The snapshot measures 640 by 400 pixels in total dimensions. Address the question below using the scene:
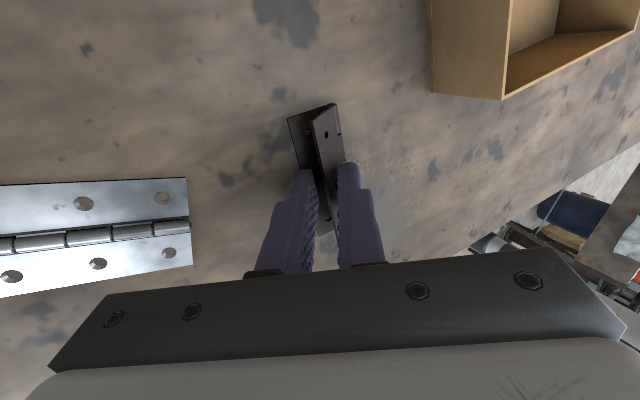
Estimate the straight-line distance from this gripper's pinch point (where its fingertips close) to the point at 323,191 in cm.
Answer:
1.1

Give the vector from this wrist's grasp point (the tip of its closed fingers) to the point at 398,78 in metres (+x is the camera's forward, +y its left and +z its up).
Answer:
(0.003, -0.039, 0.058)

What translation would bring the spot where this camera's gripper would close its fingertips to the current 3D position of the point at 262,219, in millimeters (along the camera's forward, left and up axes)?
(1, 36, -20)

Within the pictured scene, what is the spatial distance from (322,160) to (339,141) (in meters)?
0.020

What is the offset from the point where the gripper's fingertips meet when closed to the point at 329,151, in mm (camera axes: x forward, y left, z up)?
(-14, 0, 14)

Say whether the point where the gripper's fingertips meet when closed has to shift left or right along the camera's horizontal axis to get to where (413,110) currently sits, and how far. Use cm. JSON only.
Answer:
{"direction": "right", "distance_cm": 5.2}

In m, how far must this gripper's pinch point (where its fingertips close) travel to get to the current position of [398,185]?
0.061

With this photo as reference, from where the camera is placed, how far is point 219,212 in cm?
14.0

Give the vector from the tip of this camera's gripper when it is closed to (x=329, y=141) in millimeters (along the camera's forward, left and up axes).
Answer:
(-15, 0, 19)

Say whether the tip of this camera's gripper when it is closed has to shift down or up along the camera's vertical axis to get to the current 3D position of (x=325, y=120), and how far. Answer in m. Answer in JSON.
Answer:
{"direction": "up", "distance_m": 0.028}

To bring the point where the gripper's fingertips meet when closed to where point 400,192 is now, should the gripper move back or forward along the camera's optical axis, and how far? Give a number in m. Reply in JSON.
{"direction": "forward", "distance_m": 0.040}

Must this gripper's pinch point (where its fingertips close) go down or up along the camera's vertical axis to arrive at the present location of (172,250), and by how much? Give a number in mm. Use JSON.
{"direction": "down", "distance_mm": 34}

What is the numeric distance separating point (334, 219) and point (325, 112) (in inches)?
2.19

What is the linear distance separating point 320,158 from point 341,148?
0.071 feet

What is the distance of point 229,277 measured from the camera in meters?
0.159

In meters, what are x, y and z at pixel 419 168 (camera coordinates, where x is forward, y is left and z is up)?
(0.192, -0.068, 0.022)

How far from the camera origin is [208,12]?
106mm

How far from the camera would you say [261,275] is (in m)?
0.083

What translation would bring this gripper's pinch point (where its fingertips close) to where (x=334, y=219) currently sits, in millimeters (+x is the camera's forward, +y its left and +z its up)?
(-1, -4, -20)

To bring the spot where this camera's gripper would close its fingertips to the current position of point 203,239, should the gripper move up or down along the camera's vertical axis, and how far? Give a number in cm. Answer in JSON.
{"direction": "down", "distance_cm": 3.0}
